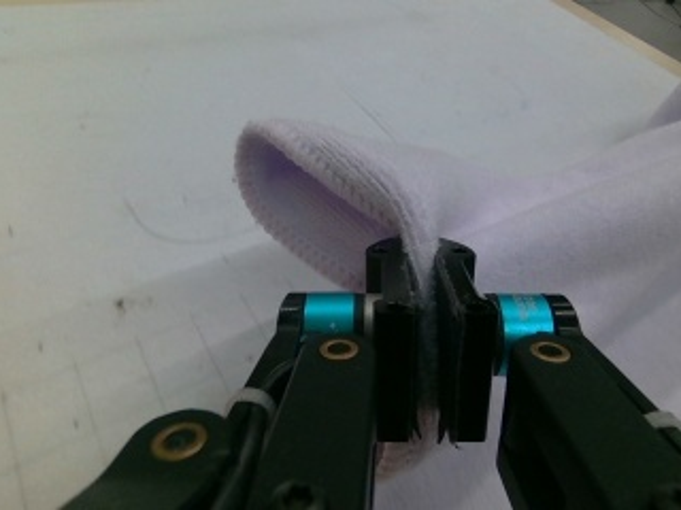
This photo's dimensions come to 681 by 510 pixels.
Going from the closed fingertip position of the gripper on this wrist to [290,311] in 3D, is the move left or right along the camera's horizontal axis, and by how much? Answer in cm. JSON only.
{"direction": "left", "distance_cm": 2.6}

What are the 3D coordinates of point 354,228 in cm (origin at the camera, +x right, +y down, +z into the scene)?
(0.4, -0.7, 12.0)

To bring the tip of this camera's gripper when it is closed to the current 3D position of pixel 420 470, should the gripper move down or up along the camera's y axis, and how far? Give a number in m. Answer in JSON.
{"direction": "down", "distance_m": 0.064}

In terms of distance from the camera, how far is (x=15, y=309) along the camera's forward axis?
0.549ft

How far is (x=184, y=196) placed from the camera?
0.214 metres

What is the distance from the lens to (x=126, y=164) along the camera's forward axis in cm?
22.2

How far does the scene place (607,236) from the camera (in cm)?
14.5

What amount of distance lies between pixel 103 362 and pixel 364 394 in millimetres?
129

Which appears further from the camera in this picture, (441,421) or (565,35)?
(565,35)

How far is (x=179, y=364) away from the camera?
16.2cm

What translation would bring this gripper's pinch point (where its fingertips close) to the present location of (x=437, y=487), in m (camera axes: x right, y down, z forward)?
(0.014, 0.068, 0.034)

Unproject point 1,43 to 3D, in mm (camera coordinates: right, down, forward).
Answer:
(-189, -118, 269)

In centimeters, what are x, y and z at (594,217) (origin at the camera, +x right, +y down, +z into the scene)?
(8.3, -1.2, 14.5)

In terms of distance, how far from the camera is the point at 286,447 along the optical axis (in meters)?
0.053

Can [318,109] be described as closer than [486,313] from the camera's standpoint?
No

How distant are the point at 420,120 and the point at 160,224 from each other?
0.551ft

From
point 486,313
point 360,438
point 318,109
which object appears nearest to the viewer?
point 360,438

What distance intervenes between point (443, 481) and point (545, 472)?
0.310 feet

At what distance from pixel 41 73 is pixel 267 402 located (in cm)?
27.0

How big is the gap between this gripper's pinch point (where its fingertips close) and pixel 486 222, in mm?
39

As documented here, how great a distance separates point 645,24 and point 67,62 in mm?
3135

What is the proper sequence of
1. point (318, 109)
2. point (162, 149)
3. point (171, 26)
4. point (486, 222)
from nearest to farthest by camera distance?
point (486, 222) < point (162, 149) < point (318, 109) < point (171, 26)

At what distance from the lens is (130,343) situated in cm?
16.5

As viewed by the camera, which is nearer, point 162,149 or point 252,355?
point 252,355

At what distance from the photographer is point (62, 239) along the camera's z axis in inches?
7.45

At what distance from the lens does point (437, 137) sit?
27.6 centimetres

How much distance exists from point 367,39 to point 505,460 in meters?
0.337
